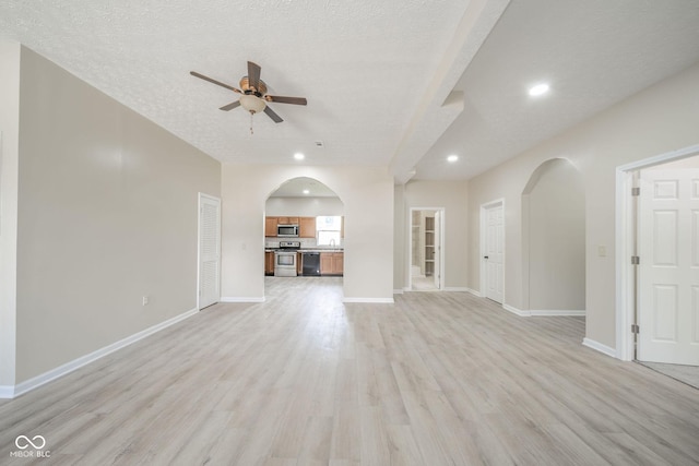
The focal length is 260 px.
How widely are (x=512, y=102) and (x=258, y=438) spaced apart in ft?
11.9

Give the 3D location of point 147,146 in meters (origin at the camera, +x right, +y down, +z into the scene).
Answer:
(-2.52, -1.08, 3.23)

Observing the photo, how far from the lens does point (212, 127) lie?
336cm

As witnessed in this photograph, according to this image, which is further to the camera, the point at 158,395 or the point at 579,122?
the point at 579,122

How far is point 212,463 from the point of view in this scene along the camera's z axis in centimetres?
140

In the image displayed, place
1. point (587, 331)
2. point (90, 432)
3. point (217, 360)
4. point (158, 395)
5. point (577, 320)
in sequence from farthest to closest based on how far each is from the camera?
point (577, 320) > point (587, 331) > point (217, 360) > point (158, 395) > point (90, 432)

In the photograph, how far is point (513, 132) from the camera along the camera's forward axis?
3.47 metres

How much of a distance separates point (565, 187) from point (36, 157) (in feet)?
21.4

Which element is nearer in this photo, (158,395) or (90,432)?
(90,432)

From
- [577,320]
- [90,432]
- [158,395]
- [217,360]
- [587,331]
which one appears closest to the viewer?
[90,432]

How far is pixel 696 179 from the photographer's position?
8.38 ft

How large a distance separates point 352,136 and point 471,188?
383 cm

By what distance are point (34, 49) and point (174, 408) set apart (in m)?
3.00

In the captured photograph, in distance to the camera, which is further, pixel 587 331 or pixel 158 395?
pixel 587 331

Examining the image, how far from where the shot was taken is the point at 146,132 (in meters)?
3.20

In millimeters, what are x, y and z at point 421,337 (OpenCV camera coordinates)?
(904, 1325, 3268)

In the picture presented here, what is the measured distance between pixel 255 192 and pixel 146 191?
1.98 metres

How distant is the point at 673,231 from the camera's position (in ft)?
8.45

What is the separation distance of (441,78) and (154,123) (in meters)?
3.47

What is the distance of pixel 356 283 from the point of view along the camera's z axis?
507 cm

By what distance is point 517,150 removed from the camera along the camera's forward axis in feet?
13.6

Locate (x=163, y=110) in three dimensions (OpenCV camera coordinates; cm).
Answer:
(-214, -140, 297)

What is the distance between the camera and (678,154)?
87.9 inches
